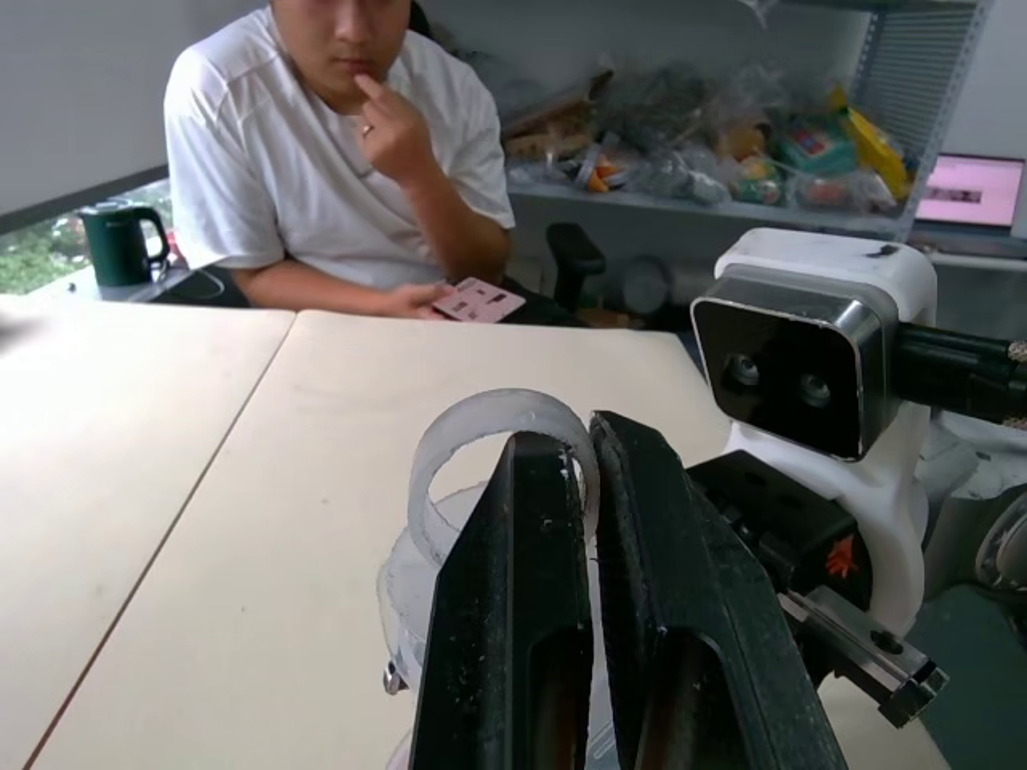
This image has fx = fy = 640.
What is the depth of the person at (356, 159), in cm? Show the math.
Actual size ≈ 46.3 cm
Edge pixels: (169, 159), (503, 159)
Apparent size = 503 - 169 = 334 px
Distance from the camera = focal length * actual size / apparent size = 640 * 46.3 / 334 = 88.7 cm
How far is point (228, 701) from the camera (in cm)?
27.3
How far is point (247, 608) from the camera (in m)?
0.316
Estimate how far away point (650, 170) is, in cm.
147.4
